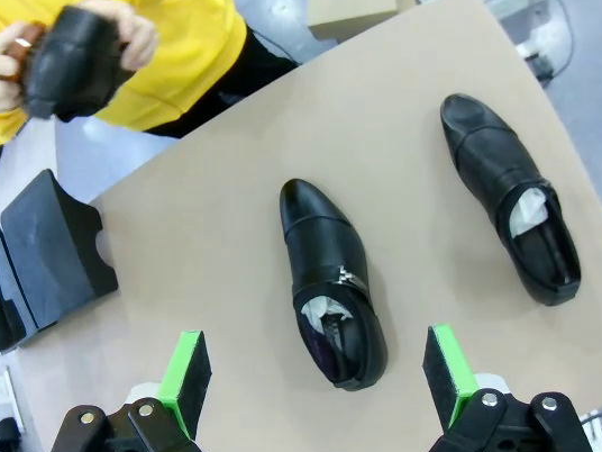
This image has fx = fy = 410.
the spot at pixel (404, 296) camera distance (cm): 48.5
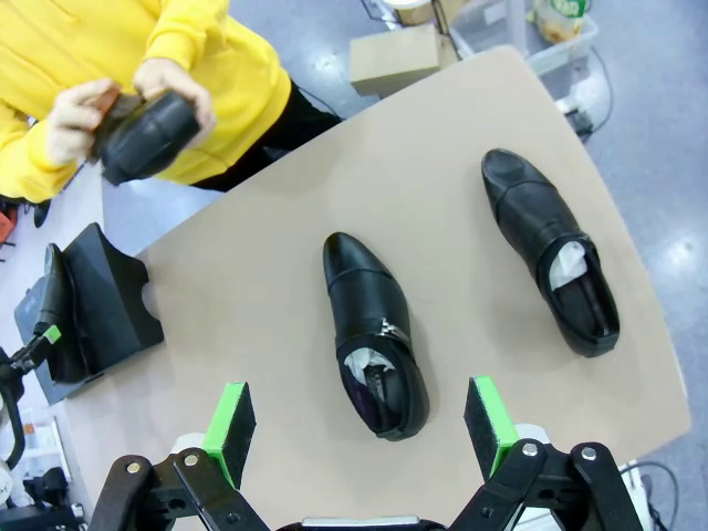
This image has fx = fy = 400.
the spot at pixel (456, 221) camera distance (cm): 50.1
